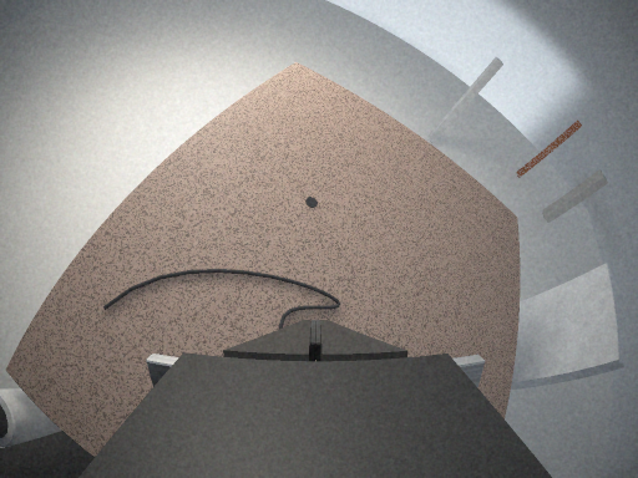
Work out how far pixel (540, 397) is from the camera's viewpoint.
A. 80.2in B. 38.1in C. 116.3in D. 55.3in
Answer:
D
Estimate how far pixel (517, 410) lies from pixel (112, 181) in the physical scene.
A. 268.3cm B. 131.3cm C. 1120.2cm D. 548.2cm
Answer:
A
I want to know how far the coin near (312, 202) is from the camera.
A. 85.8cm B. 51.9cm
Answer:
B
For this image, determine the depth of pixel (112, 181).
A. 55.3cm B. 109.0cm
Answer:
B
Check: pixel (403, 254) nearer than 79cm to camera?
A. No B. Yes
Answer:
B
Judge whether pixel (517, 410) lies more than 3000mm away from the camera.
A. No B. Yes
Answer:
A
